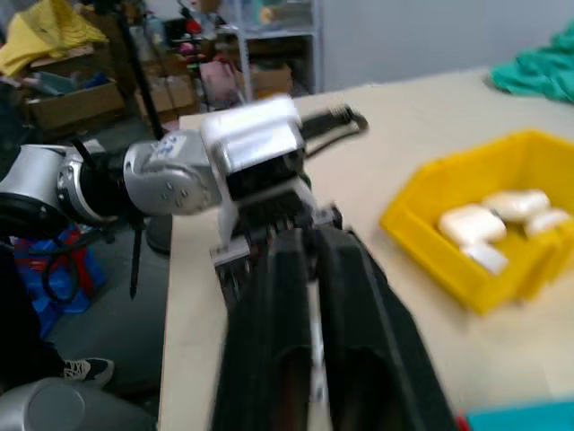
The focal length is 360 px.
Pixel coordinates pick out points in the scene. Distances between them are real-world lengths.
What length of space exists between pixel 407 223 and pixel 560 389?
6.25 inches

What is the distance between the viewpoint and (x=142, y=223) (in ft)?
1.044

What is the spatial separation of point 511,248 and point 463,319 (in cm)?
9.9

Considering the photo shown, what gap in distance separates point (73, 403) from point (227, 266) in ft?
1.026

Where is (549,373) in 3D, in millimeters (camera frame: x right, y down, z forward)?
(189, 113, 248)

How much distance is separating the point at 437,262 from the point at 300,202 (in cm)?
17.0

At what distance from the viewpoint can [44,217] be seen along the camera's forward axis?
282 mm

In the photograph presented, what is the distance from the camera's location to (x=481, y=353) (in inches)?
10.39

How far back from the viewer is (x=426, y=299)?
0.307m

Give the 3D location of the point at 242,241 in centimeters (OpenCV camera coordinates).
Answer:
(-2.1, 1.4, 18.5)

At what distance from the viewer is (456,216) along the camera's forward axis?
1.128 feet

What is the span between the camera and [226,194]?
17.7 cm

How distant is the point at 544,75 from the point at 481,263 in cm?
56.0

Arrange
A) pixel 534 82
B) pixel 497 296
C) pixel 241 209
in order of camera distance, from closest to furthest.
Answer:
pixel 241 209, pixel 497 296, pixel 534 82

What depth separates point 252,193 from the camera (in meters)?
0.182

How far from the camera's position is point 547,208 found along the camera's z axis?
1.138 ft

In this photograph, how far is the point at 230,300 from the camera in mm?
179

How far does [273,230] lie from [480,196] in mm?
270

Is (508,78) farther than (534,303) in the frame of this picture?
Yes

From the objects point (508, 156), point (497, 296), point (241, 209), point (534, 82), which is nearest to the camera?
point (241, 209)

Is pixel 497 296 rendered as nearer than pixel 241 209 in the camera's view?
No

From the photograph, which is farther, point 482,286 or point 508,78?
point 508,78

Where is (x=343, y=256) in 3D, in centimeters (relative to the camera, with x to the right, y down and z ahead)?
(1.3, 0.9, 7.5)
